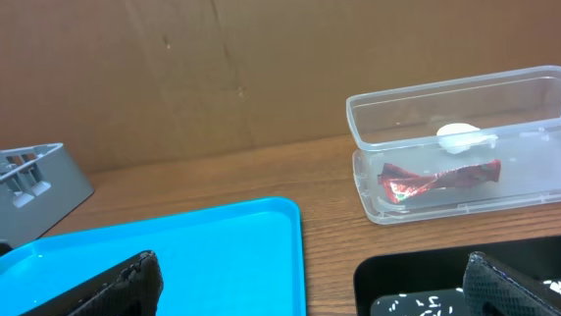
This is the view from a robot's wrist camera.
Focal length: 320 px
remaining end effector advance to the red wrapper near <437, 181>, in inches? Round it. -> 9 inches
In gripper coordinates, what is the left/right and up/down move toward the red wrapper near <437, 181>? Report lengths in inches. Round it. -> right: 6 inches and down: 4 inches
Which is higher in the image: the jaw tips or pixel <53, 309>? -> the jaw tips
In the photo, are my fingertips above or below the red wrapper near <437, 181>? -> below
